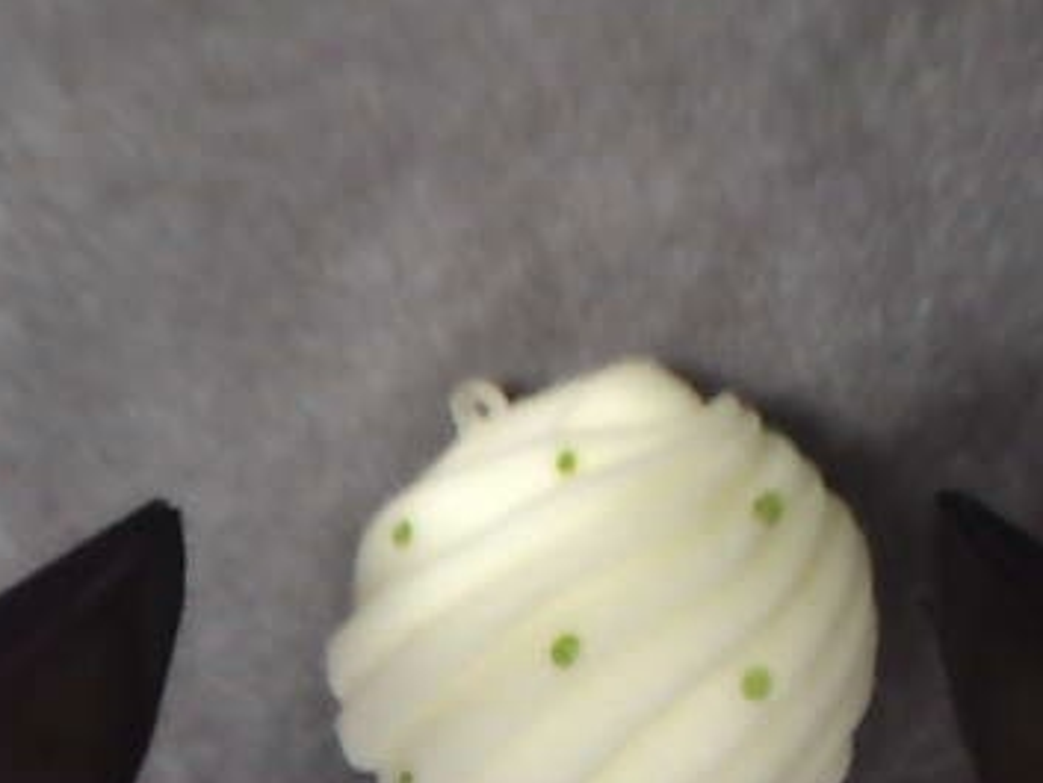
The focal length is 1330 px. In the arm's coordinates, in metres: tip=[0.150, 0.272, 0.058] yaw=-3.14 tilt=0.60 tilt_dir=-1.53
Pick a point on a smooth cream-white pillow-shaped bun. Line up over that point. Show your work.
Smooth cream-white pillow-shaped bun: at (601, 663)
Spot straight below the gripper: (566, 542)
Error right in the image ≈ 0.003 m
Error up in the image ≈ -0.011 m
Image right, in the arm's axes = (cos(yaw), sin(yaw)) = (cos(-3.14), sin(-3.14)) = (-1.000, -0.002)
Image up, in the arm's axes = (-sin(yaw), cos(yaw)) = (0.002, -1.000)
Move = error right · image right + error up · image up = 0.003 · (-1.000, -0.002) + (-0.011) · (0.002, -1.000) = (-0.003, 0.011) m
Goal = tip + move = (0.150, 0.272) + (-0.003, 0.011) = (0.147, 0.283) m
Distance to move = √((-0.003)² + 0.011²) = 0.011 m
Lined up to begin with (within 0.02 m)? 0.011 < 0.02, so yes
